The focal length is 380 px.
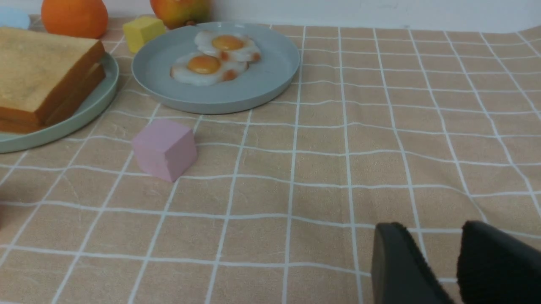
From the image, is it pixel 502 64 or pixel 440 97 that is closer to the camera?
pixel 440 97

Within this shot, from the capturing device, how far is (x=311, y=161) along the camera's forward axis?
1.108ft

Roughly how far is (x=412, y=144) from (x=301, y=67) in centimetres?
17.3

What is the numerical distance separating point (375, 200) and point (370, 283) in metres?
0.07

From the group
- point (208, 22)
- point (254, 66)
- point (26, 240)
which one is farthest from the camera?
point (208, 22)

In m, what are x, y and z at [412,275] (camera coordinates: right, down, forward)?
(0.030, 0.026, 0.086)

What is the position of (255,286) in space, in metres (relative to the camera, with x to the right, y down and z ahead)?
(-0.015, 0.083, 0.249)

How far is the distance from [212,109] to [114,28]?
0.882 ft

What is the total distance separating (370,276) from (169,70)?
0.32m

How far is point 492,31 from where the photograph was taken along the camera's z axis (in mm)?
535

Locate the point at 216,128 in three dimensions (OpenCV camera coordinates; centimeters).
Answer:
(-6.0, -3.0, 37.2)

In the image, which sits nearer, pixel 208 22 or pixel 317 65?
pixel 317 65

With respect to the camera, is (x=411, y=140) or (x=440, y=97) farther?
(x=440, y=97)

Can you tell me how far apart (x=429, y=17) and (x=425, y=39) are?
4.0 centimetres

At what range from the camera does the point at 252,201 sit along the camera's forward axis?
0.30 meters

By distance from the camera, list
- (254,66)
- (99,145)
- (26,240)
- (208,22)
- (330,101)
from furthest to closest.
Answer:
(208,22) → (254,66) → (330,101) → (99,145) → (26,240)

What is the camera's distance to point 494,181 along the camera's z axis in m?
0.32

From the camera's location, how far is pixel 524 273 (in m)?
0.08

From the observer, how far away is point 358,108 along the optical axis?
1.307 ft

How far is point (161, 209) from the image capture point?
29.6 cm

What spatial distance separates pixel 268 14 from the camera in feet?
1.80

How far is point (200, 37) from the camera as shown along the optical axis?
18.89 inches

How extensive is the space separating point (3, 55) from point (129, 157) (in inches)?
7.00
